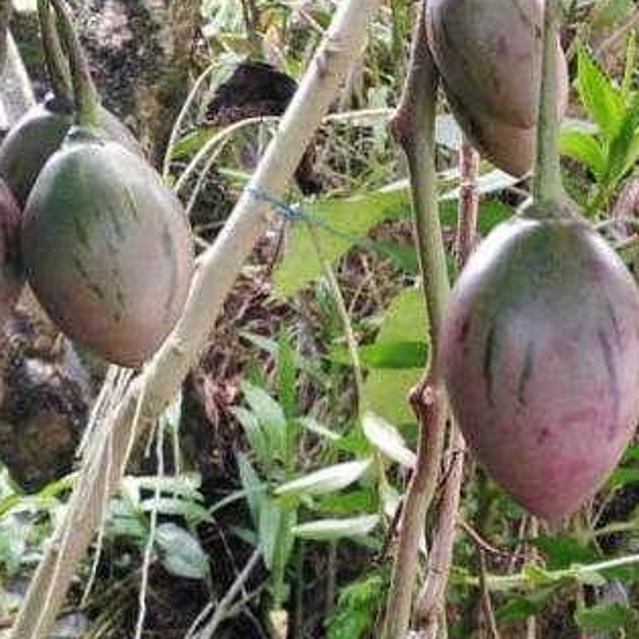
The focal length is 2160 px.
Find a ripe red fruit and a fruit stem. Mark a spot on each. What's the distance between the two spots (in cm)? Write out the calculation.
Ripe red fruit: pixel (546, 359), depth ~ 45.6 cm
Fruit stem: pixel (552, 1), depth ~ 48.4 cm
Offset in the image plane ~ 8.0 cm
Depth offset = 48.4 - 45.6 = 2.8 cm
Total distance = sqrt(offset in the image plane**2 + depth offset**2) = sqrt(8.0**2 + 2.8**2) = 8.5 cm
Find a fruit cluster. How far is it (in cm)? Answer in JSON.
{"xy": [27, 233], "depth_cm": 52.5}
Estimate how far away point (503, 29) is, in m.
0.529
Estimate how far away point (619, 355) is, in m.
0.463
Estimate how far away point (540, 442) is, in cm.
46.0
